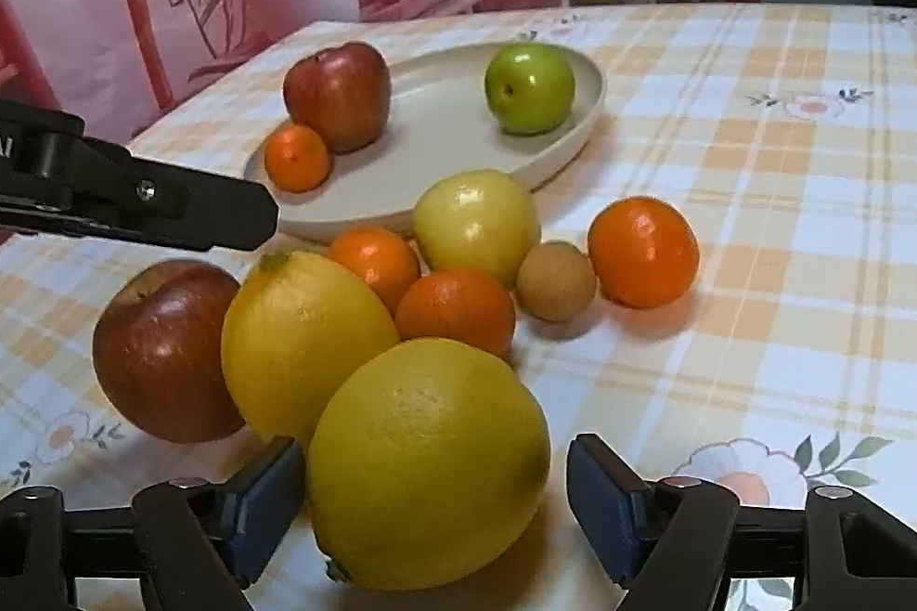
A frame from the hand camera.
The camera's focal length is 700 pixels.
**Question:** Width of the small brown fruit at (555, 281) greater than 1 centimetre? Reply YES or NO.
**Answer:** YES

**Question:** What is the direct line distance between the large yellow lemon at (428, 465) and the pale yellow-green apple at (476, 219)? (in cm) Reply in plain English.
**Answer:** Straight line: 12.8 centimetres.

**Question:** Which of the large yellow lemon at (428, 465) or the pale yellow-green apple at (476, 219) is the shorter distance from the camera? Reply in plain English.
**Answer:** Looks like the large yellow lemon.

